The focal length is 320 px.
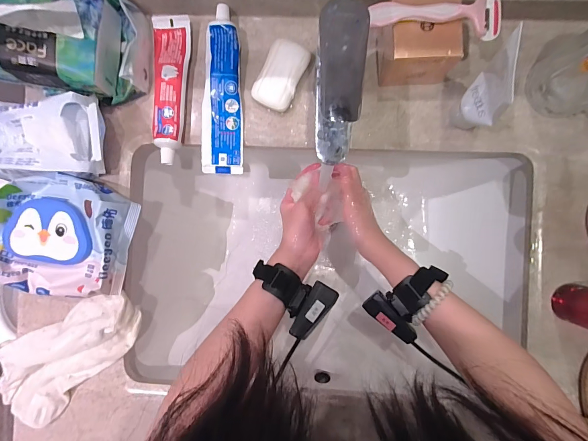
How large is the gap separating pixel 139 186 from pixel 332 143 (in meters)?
0.296

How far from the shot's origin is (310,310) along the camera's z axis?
366 mm

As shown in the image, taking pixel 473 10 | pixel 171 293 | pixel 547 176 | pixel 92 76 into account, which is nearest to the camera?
pixel 473 10

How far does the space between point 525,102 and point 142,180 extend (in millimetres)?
513

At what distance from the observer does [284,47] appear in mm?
378

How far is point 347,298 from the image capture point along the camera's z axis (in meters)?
0.540

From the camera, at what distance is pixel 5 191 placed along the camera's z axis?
36.2cm

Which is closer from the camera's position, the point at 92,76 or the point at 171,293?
the point at 92,76

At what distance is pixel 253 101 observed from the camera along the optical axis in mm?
398

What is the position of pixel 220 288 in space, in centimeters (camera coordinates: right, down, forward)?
(-12.9, 11.8, 55.2)

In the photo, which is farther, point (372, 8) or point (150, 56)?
point (150, 56)

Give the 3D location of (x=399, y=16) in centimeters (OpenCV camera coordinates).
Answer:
(10.7, -20.6, 31.9)

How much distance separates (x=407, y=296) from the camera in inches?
14.23

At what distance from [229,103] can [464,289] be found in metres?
0.443

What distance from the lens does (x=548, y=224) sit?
392 mm

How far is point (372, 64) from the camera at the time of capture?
0.395 m

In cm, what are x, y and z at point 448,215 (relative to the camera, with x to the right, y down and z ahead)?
(25.4, -0.8, 52.0)

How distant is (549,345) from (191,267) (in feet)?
1.678

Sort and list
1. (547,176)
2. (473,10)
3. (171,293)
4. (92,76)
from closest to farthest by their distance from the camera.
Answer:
(473,10), (92,76), (547,176), (171,293)

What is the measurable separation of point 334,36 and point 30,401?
1.800ft

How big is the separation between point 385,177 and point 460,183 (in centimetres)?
11.8

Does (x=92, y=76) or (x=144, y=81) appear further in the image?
(x=144, y=81)

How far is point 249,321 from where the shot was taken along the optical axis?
33.6 centimetres
